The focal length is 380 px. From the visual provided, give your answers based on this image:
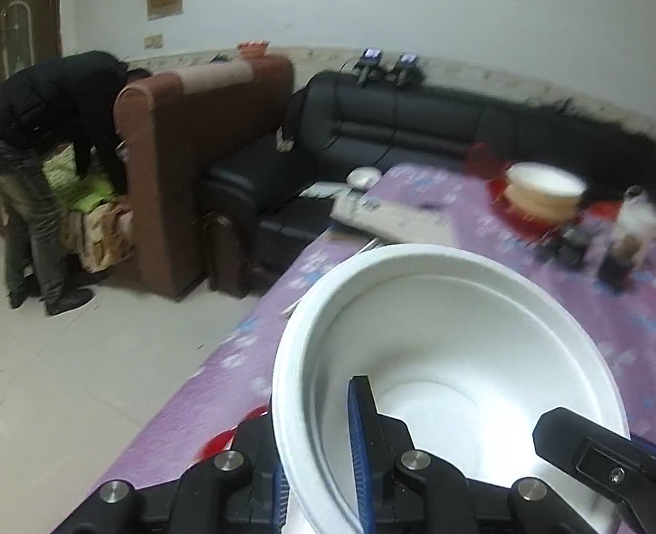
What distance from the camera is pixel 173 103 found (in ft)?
3.707

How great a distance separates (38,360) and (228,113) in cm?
127.7

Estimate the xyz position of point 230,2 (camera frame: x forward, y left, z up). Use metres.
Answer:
(1.702, 0.524, 1.465)

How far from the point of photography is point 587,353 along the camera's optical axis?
117mm

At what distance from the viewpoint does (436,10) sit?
55.85 inches

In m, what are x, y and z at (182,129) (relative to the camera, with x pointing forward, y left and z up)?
(1.219, 0.506, 0.488)

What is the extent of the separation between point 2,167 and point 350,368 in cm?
147.8

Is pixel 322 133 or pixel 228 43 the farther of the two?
pixel 228 43

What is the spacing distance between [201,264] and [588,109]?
6.266 feet

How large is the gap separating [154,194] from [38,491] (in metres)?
1.086

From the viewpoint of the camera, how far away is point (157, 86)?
1.061m

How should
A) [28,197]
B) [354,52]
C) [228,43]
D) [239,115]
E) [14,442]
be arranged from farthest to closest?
[228,43]
[354,52]
[239,115]
[28,197]
[14,442]

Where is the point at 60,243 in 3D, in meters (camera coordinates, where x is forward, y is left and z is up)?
(1.379, 1.168, 0.119)

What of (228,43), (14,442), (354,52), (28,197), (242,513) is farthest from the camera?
(228,43)

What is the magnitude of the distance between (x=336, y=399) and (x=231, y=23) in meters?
2.233

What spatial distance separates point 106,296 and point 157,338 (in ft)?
1.365

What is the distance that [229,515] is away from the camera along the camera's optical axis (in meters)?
0.061

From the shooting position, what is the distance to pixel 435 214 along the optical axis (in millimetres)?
638

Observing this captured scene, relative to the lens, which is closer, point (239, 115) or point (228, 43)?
point (239, 115)

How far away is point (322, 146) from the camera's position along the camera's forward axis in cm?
162.3

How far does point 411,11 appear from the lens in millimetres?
1461

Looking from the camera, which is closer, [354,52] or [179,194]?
[179,194]

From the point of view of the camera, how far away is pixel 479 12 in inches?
53.18
